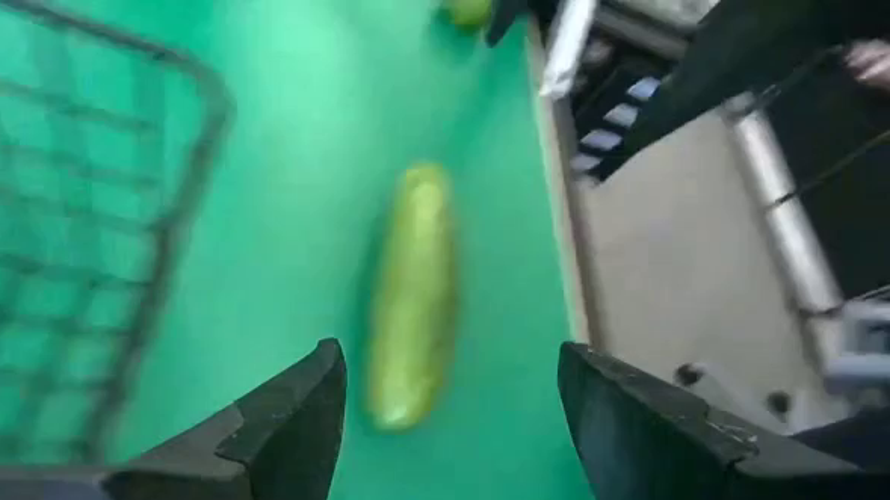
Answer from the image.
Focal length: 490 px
Does the ray from the fingers go within 0.9 inches of the cucumber at pixel (414, 295)? Reply YES or NO. NO.
